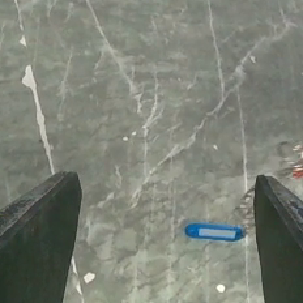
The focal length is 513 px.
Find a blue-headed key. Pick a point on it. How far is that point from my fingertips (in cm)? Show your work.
Where the fingertips would meet: pixel (190, 188), depth ≈ 14.9 cm
Blue-headed key: pixel (214, 231), depth ≈ 42.6 cm
Forward = object depth - fingertip depth = 42.6 - 14.9 = 27.7 cm
Right of the fingertips ≈ 2.2 cm
Down from the fingertips ≈ 7.1 cm
Distance = √(forward² + right² + down²) = √(27.7² + 2.2² + 7.1²) = 28.7 cm
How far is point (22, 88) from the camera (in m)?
0.403
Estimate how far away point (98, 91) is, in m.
0.440
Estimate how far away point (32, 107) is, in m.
0.399
